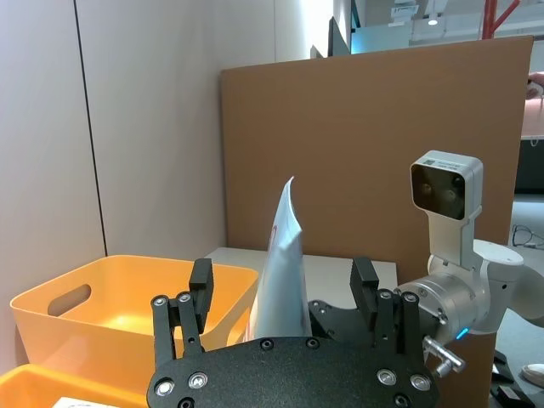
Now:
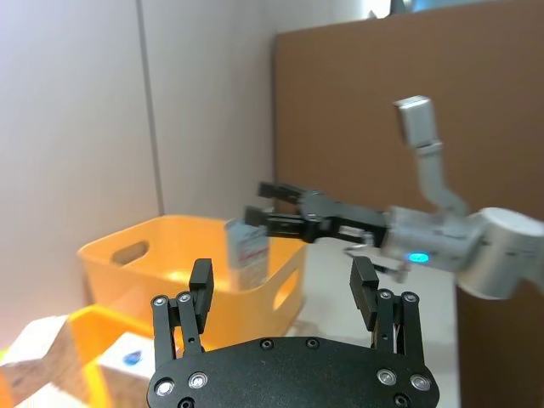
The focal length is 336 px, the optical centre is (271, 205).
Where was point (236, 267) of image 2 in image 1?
hidden
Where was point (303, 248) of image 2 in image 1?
[256, 284]
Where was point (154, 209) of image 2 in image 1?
[99, 252]
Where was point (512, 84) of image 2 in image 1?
[436, 122]
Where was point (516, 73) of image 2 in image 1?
[438, 112]
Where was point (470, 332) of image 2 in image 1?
hidden
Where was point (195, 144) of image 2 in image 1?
[141, 180]
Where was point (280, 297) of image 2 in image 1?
[233, 334]
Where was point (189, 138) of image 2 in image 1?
[135, 174]
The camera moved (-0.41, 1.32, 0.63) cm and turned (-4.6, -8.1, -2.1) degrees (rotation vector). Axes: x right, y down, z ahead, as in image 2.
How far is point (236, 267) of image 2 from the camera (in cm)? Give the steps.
Match in image 1: hidden, so can't triangulate
Estimated depth ≈ 41.8 cm
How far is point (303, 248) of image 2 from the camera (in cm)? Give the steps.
Match in image 1: (256, 284)
Lens distortion: small
Corrected for the turn = (256, 284) rotated by (4.6, 8.1, 2.1) degrees = (301, 256)
Disparity in y = 256 - 248 = 8 px, too small to triangulate
Estimated depth ≈ 48.1 cm
